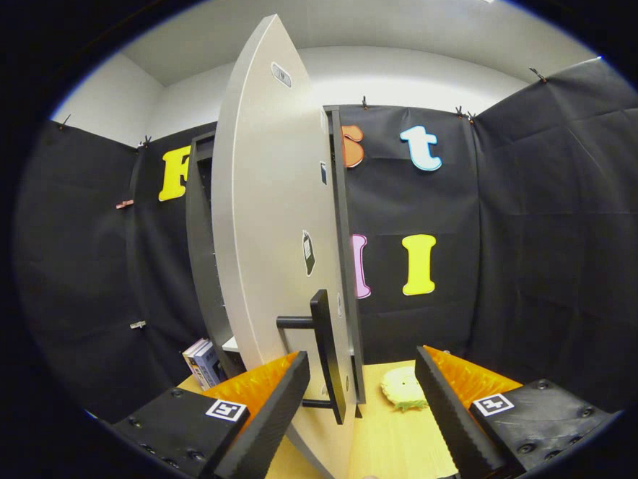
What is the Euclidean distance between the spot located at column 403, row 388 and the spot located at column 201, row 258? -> 0.735 m
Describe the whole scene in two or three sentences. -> A wide fisheye view shows a pale door with a black bar handle standing open from a dark cabinet on a light wooden surface. Black fabric hangs on the walls behind it, decorated with colourful cut-out letters. A few books stand at the left, a pale yellow-green item lies to the right of the door, and the gripper's black and orange jaws reach in from the bottom.
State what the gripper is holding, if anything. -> Nothing; the jaws are open.
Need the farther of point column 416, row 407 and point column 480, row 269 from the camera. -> point column 480, row 269
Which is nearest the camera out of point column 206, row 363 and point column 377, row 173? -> point column 206, row 363
